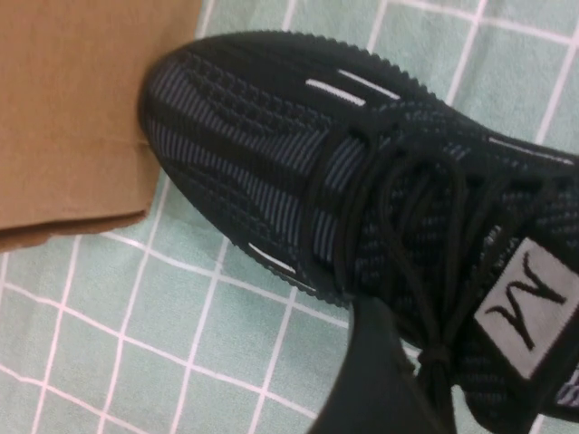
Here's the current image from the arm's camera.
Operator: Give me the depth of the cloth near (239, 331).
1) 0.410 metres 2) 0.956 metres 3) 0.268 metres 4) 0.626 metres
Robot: 3
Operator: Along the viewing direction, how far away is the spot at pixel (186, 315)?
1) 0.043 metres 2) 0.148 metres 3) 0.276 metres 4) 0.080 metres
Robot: 3
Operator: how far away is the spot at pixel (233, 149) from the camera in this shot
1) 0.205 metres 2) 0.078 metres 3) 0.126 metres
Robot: 1
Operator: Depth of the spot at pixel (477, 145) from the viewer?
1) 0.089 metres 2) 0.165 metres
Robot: 2
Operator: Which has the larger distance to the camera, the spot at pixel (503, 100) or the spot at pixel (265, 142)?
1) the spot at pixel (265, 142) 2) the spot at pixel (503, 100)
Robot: 2
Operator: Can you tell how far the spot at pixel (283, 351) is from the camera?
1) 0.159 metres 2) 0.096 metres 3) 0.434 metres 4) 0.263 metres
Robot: 4
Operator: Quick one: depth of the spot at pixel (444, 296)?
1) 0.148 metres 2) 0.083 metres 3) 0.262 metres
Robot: 1
